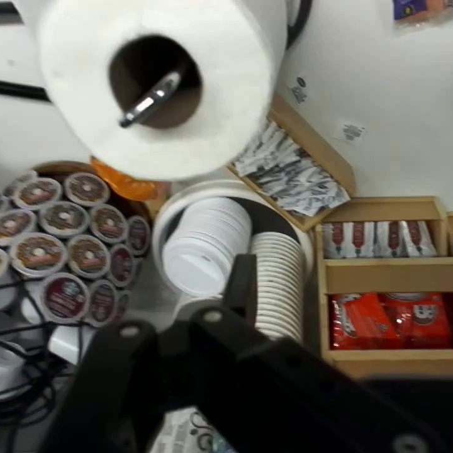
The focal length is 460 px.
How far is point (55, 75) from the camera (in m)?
0.208
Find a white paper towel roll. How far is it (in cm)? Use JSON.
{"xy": [111, 43], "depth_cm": 20.4}
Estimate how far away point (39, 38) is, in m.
0.201
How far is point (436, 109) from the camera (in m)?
0.551
